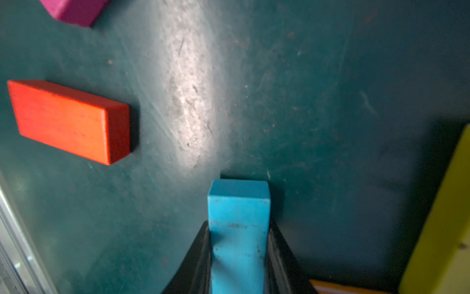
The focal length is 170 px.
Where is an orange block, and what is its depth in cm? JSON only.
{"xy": [66, 117], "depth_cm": 8.5}
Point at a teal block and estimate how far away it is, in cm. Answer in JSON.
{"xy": [239, 199], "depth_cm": 7.5}
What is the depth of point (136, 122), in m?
0.09
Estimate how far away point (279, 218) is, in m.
0.09
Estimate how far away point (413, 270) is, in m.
0.09
